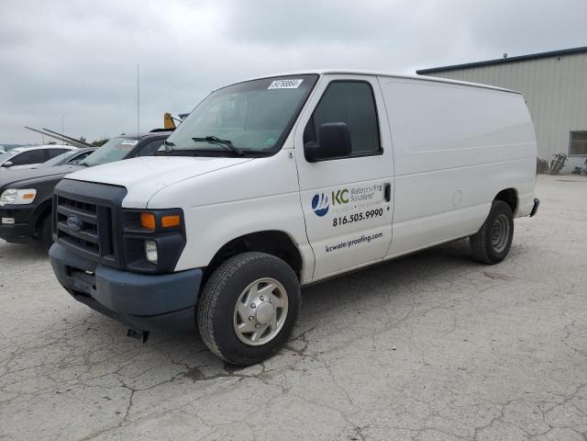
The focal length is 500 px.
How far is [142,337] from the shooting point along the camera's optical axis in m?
3.68

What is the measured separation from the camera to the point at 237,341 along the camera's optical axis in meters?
3.42

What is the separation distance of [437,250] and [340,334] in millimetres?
3264

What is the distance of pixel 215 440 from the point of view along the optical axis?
2.73 metres

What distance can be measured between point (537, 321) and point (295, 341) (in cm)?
211

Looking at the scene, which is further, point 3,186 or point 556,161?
point 556,161

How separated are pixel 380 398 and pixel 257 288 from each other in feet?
3.60

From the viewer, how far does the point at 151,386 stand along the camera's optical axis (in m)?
3.37

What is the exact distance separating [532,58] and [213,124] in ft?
70.8

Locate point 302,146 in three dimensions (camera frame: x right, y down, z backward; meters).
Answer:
(0.07, -0.56, -3.76)

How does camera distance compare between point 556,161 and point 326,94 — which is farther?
point 556,161

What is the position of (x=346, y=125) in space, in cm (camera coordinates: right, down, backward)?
(39, -71, -373)

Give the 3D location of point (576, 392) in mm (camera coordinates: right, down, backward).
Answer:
(1773, 1078, -3131)

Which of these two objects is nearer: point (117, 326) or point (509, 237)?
point (117, 326)

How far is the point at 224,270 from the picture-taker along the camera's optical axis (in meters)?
3.37

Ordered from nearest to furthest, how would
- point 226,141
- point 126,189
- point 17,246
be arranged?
1. point 126,189
2. point 226,141
3. point 17,246

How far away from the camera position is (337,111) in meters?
4.10

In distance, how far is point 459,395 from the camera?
3127mm

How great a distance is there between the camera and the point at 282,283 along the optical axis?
3.64m

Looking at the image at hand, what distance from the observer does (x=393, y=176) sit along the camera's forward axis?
4438mm

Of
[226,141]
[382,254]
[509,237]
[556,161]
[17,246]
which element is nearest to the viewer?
[226,141]

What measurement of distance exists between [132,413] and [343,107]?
2.76m

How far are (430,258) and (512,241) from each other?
1.33 metres
